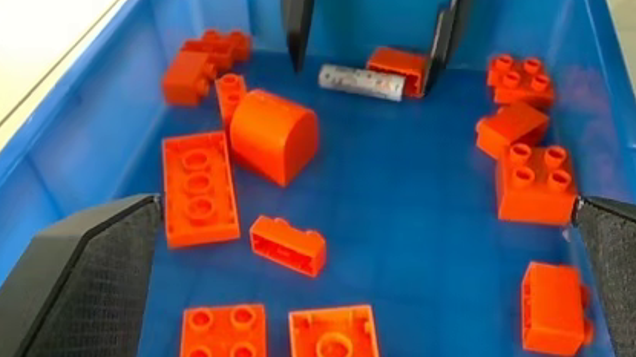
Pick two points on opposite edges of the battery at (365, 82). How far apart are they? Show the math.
Real size ~ 4.5 cm
Edge pixels: (320, 74), (403, 89)
Apparent size = sqrt((403 - 320)**2 + (89 - 74)**2) = 84 px
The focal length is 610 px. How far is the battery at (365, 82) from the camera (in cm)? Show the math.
Depth = focal length * real size / apparent size = 610 * 4.5 / 84 = 32.7 cm
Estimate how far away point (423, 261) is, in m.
0.243
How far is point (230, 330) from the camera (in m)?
0.214
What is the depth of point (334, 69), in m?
0.317
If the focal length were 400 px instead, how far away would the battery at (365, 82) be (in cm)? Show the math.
Depth = focal length * real size / apparent size = 400 * 4.5 / 84 = 21.4 cm
